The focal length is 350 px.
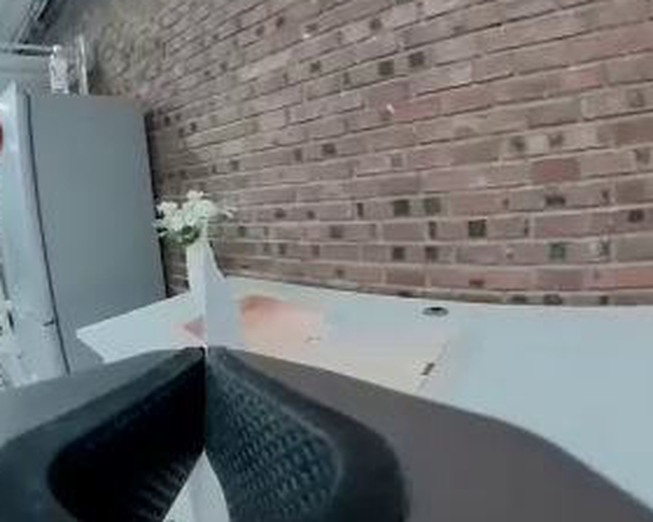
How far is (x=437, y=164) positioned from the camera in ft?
2.842

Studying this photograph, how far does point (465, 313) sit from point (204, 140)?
3.349 feet

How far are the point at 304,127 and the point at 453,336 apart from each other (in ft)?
2.220

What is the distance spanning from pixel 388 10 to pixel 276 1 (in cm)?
37.5

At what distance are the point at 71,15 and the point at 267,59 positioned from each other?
70.41 inches

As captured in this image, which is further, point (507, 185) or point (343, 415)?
point (507, 185)

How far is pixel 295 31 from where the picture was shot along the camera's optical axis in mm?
915

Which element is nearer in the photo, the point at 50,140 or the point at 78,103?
the point at 50,140

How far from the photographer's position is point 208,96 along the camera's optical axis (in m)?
1.138

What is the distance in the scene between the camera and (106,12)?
4.315ft

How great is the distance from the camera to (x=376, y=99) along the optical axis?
2.889 ft

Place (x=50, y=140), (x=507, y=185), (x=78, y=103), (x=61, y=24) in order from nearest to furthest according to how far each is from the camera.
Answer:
(x=507, y=185), (x=50, y=140), (x=78, y=103), (x=61, y=24)

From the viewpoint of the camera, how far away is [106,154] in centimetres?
111.5

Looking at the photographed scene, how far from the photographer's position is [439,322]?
823mm

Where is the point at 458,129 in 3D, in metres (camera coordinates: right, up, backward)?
(0.323, 0.294, -0.818)

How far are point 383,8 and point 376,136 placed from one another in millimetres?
337

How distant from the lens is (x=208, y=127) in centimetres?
117.7

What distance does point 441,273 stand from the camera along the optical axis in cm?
93.7

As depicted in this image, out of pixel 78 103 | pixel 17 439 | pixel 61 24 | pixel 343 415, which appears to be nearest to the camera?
pixel 17 439

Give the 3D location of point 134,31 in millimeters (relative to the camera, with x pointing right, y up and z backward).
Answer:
(-855, 1077, -1247)

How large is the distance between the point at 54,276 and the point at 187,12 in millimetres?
1141

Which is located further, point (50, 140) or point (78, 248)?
point (78, 248)

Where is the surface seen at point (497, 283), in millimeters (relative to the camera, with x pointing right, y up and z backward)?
(411, -61, -878)
